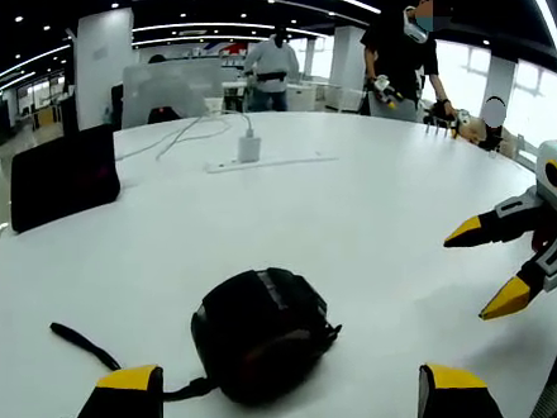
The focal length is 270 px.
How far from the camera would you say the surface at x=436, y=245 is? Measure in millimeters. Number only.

342

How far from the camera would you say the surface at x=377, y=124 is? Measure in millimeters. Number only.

1186

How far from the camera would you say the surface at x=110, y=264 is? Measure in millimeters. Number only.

274

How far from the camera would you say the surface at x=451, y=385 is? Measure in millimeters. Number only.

67

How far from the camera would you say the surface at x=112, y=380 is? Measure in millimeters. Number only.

75

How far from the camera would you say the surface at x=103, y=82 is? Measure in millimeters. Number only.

3899

